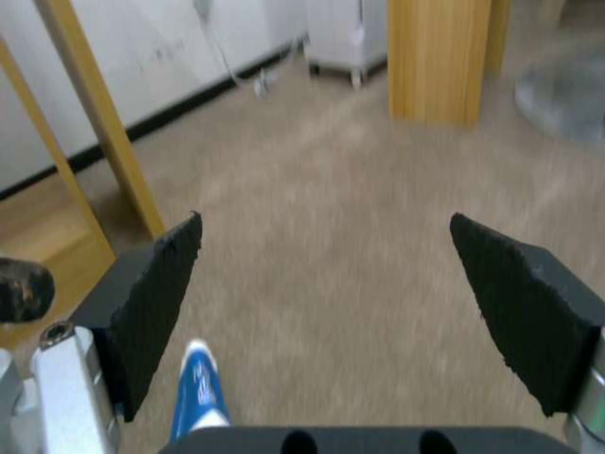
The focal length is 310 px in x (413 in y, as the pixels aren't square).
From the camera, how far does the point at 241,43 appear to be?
4.568 ft

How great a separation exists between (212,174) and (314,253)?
432 mm

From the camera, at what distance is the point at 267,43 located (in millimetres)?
1480

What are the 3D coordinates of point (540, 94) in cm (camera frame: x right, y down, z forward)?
(61.5, -25.4, 77.7)

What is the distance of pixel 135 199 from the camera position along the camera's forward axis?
0.653 m

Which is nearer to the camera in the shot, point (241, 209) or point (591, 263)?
point (591, 263)

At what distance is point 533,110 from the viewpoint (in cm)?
73.7

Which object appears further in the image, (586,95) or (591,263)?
(586,95)

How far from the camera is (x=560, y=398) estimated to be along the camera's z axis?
0.073 metres

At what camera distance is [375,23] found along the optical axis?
105.0 centimetres

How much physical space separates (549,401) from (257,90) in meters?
1.288

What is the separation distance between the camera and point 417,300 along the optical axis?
1.540 feet

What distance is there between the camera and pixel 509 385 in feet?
1.209

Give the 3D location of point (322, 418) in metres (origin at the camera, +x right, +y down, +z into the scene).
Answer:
(0.027, 0.185, 0.390)

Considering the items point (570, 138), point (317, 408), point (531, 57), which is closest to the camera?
point (317, 408)

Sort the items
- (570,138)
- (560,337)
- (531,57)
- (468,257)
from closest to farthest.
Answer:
(560,337)
(468,257)
(570,138)
(531,57)

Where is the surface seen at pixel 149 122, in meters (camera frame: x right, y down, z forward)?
(-0.610, -0.313, 1.220)

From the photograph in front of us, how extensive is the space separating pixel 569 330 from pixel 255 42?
1.546 m

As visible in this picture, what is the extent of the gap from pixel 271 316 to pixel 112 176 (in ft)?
2.694

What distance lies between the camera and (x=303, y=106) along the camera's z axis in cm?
108.2

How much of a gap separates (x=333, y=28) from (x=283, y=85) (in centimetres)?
27.9

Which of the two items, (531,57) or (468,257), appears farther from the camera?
(531,57)

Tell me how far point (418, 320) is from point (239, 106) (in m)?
0.989
